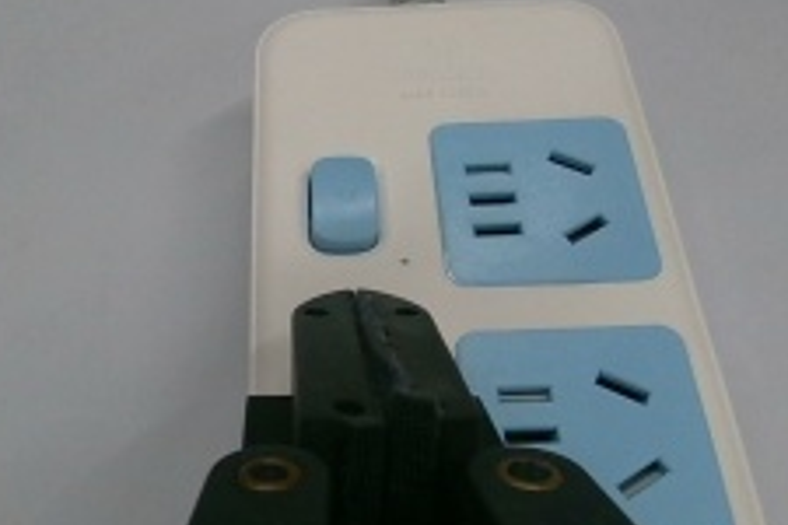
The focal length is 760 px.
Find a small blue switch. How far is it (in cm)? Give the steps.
Position in the image: (344, 183)
Edges: (309, 206), (376, 206)
Size in pixels = 376 - 309 = 67 px
Actual size ≈ 1.1 cm
Distance from the camera = focal length · actual size / size in pixels = 760 · 1.1 / 67 = 12.5 cm
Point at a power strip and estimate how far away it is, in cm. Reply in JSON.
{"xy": [457, 176], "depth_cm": 13.0}
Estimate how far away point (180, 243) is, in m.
0.162
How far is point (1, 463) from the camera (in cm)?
14.2
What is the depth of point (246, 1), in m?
0.195
